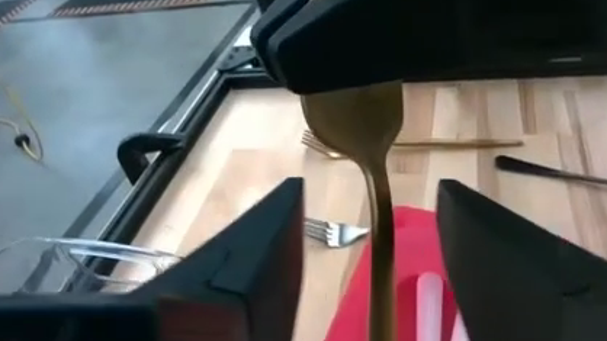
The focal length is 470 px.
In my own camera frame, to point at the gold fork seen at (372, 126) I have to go up.
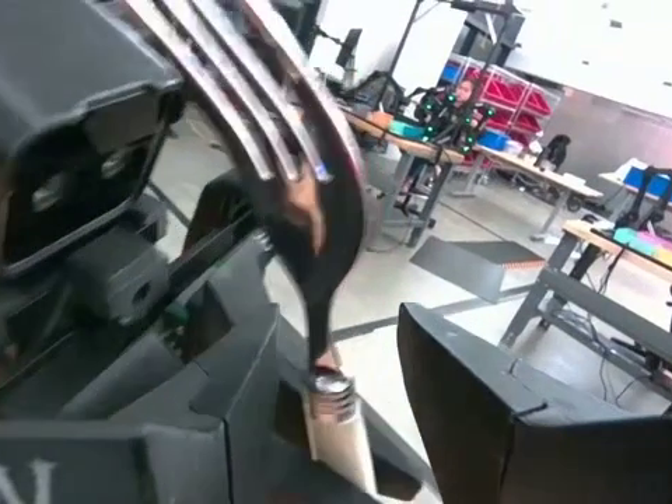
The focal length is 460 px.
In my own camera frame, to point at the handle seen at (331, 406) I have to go down.
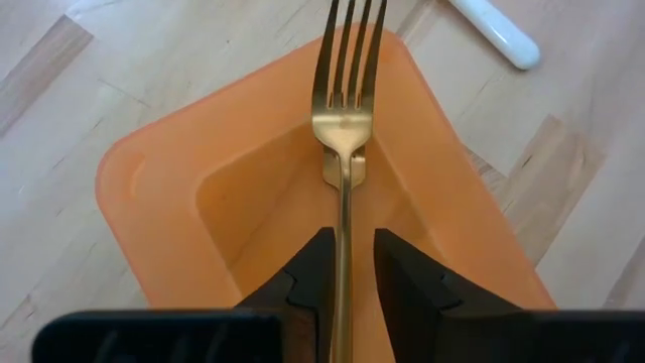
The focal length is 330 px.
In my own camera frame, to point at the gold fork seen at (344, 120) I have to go up.
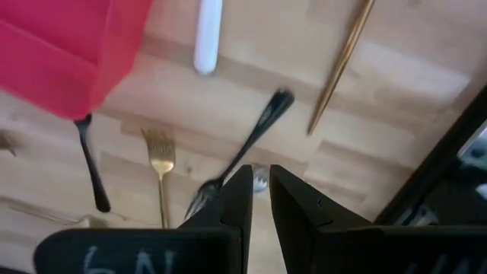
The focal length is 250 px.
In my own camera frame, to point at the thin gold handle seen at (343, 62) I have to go up.
